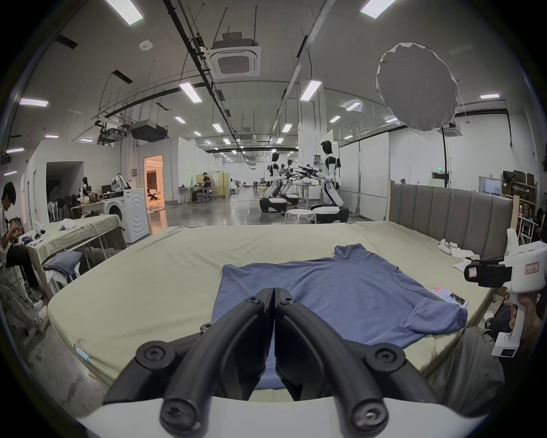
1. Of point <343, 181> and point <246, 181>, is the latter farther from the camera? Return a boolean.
True
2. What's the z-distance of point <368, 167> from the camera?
Around 2.99 m
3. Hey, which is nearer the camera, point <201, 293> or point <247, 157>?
Point <201, 293>
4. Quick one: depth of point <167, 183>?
Around 6.31 m
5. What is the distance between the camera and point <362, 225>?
Around 1.19 m
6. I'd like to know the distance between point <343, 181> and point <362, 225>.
Around 3.41 m
